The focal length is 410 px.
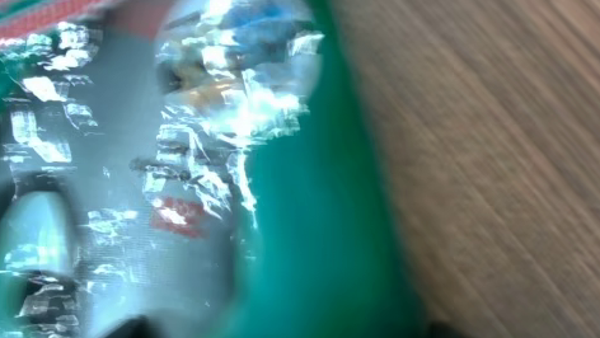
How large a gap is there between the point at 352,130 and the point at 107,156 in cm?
5.8

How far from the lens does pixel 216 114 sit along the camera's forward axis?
0.091 metres

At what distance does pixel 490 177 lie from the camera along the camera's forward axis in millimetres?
106

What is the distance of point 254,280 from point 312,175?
26 millimetres

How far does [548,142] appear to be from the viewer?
10.5 centimetres

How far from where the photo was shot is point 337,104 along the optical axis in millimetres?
97

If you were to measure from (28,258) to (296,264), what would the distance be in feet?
0.212

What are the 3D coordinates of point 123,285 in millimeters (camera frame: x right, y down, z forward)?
(-40, 27, 92)

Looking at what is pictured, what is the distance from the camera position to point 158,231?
0.092 meters

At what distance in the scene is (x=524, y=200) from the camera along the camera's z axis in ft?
0.342

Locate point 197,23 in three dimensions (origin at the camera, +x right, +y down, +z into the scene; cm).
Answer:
(-2.3, -3.2, 9.3)

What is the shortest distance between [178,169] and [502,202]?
3.14 inches

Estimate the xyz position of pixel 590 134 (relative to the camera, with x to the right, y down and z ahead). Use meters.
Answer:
(0.072, -0.009, 0.104)

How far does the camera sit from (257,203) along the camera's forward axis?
8.9 cm

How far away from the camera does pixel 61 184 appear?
9.6cm

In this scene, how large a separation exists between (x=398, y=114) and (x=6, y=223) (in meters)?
0.101

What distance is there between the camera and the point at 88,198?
0.095 meters

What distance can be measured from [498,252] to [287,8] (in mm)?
78
